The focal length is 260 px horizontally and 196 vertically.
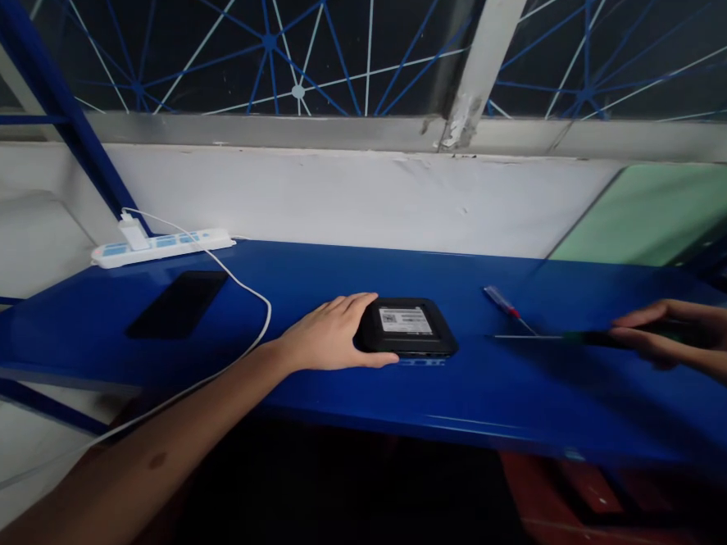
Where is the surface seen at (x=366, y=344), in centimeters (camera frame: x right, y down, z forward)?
(0.1, 10.9, 30.4)

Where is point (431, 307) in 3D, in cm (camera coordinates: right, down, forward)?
(9.0, 6.3, 37.6)

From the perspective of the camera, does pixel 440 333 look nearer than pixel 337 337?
No

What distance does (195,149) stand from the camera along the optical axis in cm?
43.1

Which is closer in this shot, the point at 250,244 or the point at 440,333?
the point at 440,333

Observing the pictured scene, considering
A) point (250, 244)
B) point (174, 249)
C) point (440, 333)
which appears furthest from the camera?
point (250, 244)

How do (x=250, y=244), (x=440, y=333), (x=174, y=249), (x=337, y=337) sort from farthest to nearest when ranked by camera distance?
(x=250, y=244) > (x=174, y=249) > (x=440, y=333) > (x=337, y=337)

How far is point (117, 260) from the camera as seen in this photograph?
41.0 centimetres

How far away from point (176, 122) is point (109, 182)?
204 mm

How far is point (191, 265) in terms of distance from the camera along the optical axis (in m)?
0.502

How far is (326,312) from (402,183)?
32.6 centimetres

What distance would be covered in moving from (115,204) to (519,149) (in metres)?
0.809

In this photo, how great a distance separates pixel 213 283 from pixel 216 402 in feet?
0.826

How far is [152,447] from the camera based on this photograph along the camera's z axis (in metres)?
0.179

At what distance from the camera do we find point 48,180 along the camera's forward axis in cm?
45.5

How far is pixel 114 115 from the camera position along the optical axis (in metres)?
0.418

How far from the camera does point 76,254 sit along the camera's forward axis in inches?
21.06

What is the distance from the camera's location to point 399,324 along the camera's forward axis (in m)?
0.333

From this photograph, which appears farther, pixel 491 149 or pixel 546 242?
pixel 546 242

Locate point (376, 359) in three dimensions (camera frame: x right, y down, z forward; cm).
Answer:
(1.1, 12.5, 29.3)

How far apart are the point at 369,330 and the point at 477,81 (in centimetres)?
52.0

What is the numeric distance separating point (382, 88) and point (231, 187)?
35.1cm

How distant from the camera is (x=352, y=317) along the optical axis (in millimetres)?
311
